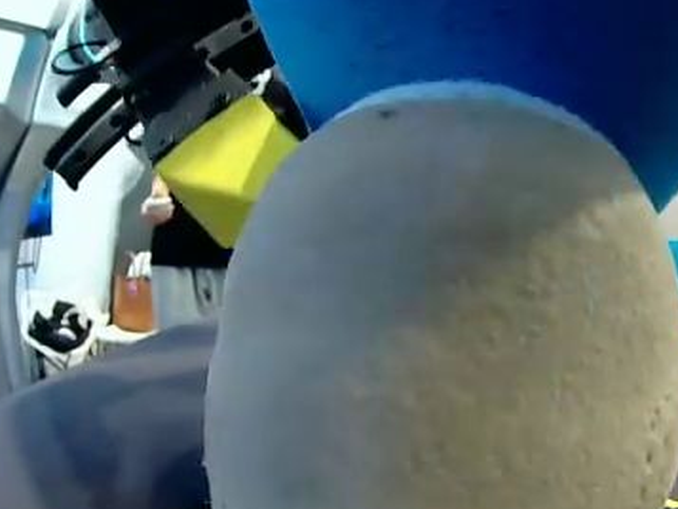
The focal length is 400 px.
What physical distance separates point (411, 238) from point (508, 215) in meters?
0.012

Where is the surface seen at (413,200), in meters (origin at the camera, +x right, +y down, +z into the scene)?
(0.009, -0.007, 0.049)

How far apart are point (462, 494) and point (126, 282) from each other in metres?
2.133

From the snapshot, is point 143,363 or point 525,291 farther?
point 143,363

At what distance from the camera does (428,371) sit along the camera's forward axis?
0.137ft

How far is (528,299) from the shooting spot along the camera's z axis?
0.042 metres

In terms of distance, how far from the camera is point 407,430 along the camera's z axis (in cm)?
4.0

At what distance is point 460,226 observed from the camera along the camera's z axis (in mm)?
46

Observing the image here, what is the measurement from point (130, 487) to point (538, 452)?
0.619 feet

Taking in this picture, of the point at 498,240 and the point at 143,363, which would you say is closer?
the point at 498,240

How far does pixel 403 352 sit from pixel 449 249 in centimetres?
1.3

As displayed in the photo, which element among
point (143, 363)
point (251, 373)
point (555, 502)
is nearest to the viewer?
point (555, 502)

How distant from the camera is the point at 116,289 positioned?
190.7 centimetres

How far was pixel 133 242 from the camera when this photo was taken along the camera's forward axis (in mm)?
2603

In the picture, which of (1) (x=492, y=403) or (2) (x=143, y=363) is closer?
(1) (x=492, y=403)

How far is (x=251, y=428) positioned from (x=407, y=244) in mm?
32

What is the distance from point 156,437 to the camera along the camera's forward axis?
198 mm

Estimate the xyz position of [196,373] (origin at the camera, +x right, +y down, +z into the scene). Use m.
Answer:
(-0.121, 0.089, 0.305)

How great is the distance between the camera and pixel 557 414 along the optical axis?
3.7 cm

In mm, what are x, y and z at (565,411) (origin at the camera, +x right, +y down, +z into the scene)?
(25, 17, 37)

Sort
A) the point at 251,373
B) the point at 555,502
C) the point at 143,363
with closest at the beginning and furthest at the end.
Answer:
the point at 555,502
the point at 251,373
the point at 143,363

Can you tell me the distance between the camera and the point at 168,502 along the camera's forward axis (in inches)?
5.55
